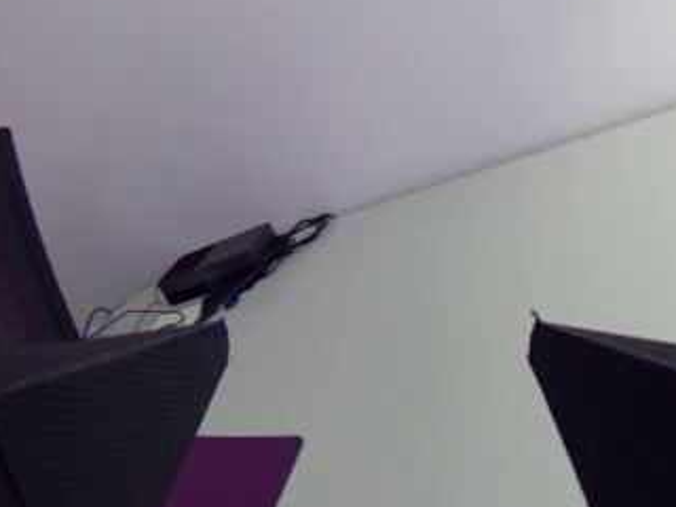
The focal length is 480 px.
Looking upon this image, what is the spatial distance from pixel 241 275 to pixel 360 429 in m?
0.486

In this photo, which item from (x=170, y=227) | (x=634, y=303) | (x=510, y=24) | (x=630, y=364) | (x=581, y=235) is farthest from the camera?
(x=170, y=227)

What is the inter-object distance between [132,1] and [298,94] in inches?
16.18

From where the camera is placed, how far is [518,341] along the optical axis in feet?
1.354

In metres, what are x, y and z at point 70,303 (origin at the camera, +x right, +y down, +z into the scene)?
(-0.849, 0.173, 1.353)

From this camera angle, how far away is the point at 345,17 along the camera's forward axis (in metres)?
0.729

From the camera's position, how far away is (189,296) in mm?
902

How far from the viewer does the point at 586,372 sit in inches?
3.27

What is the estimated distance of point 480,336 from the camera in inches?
17.51

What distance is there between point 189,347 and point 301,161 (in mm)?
825

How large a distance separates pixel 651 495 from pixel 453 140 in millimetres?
789

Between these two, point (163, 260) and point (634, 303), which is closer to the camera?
point (634, 303)

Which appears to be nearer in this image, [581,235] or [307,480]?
[307,480]

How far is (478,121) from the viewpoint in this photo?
0.763 meters

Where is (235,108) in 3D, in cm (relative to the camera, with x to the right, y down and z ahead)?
(-19.7, -27.0, 86.7)

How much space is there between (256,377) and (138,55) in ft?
2.274

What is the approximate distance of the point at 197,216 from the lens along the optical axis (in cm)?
102.2

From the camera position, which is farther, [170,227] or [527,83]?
[170,227]

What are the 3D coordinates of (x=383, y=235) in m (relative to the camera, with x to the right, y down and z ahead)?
(0.072, -0.028, 0.757)

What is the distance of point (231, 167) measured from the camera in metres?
0.938

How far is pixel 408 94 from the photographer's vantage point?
77.1 centimetres

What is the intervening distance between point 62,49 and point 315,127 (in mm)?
651

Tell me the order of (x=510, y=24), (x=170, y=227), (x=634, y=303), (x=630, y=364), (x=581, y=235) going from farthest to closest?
(x=170, y=227) → (x=510, y=24) → (x=581, y=235) → (x=634, y=303) → (x=630, y=364)
